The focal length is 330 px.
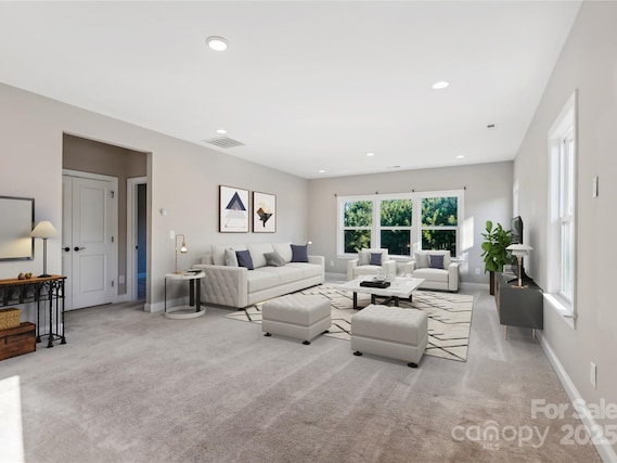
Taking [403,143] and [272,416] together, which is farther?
[403,143]

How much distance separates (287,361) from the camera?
3034 mm

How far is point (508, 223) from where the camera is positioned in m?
7.10

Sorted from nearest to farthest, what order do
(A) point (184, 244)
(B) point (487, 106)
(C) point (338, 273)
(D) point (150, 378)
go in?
(D) point (150, 378), (B) point (487, 106), (A) point (184, 244), (C) point (338, 273)

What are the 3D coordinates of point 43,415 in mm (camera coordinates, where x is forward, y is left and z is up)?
(2063, 1707, -1188)

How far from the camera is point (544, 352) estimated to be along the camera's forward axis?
331 cm

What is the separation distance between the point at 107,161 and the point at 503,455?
6111 mm

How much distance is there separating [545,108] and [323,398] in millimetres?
3584

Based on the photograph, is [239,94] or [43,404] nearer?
[43,404]

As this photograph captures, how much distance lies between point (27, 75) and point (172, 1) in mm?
2079

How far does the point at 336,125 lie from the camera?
4.68m

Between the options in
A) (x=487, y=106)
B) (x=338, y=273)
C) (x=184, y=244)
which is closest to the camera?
(x=487, y=106)

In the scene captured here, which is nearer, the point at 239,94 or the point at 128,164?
the point at 239,94

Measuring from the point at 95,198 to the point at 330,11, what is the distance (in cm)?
472

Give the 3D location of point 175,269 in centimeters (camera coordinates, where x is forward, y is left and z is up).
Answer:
(517, 213, -60)

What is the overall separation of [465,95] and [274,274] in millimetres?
3786

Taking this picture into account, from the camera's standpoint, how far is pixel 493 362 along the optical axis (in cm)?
308

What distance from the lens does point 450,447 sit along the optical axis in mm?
1851

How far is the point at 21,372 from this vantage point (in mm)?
2710

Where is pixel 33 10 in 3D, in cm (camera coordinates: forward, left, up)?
(220, 189, 152)

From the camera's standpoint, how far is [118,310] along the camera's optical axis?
4886 millimetres

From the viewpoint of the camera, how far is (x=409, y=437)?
1930mm

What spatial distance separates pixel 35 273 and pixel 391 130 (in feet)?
15.9
